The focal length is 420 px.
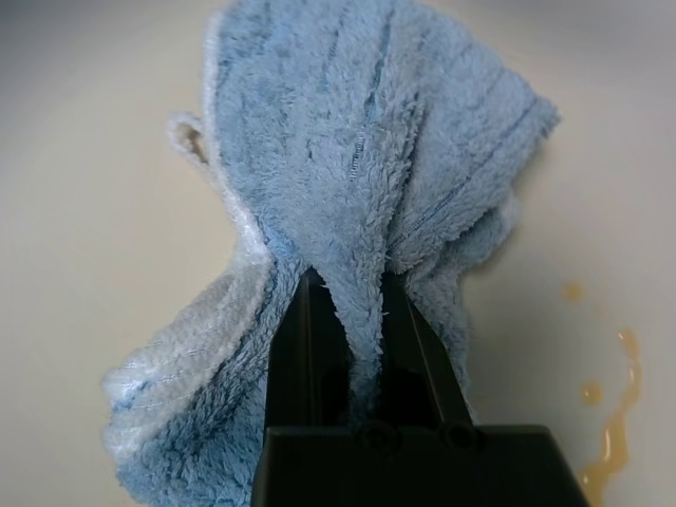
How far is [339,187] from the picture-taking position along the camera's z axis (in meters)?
0.122

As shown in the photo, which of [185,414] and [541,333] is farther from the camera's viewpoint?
[541,333]

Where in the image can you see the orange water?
[615,442]

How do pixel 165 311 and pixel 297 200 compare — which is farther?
pixel 165 311

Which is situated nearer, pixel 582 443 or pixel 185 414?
pixel 185 414

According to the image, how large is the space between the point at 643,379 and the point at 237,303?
0.155 metres

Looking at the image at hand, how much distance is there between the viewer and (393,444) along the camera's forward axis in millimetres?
64

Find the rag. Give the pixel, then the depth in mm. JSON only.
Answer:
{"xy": [360, 170], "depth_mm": 123}

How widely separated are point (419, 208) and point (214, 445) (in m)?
0.090

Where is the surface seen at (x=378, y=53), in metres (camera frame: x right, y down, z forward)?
(0.015, -0.064, 0.132)

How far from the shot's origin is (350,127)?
127 mm

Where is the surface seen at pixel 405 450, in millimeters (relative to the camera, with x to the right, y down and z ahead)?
(11, 30, 63)

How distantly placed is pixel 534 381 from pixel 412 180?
0.097 meters

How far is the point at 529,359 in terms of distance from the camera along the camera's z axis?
0.163m

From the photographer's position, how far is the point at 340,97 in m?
0.131

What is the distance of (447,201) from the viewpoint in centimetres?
13.1

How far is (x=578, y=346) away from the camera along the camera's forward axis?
16.1 cm

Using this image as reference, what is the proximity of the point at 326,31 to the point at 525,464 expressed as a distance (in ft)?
0.435

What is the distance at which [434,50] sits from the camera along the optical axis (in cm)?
13.9
